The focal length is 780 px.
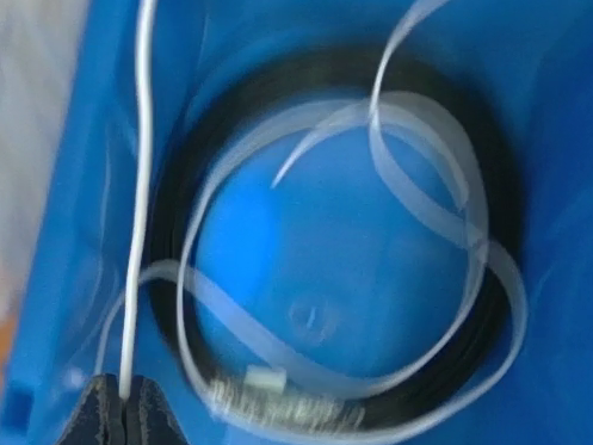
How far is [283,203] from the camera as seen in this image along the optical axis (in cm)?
30.1

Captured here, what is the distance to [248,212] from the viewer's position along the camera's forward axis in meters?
0.299

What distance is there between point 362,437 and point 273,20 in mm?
153

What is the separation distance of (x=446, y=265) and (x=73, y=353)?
0.152 metres

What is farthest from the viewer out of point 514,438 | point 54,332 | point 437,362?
point 437,362

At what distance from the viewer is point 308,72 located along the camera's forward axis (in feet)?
0.979

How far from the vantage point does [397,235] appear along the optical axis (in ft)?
0.975

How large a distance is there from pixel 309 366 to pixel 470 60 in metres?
0.123

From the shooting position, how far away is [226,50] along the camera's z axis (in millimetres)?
294

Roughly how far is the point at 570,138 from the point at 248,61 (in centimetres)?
11.1

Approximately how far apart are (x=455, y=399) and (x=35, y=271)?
0.163 metres

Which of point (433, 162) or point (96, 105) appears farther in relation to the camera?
point (433, 162)

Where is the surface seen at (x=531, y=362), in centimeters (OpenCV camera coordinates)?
(6.9, 4.3, 24.9)

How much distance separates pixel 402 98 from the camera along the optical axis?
29.9 cm

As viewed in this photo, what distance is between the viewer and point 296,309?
11.46 inches

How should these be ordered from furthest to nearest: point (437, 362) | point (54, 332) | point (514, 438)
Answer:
1. point (437, 362)
2. point (514, 438)
3. point (54, 332)

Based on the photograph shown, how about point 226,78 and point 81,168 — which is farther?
point 226,78

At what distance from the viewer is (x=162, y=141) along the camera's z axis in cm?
27.5

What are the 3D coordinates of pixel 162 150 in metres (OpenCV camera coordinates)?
(-0.048, -0.026, 0.277)

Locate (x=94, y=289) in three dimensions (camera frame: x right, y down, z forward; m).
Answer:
(-0.054, 0.018, 0.203)

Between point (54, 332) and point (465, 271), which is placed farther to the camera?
point (465, 271)

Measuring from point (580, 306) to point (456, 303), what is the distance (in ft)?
0.238

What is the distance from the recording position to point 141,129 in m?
0.217
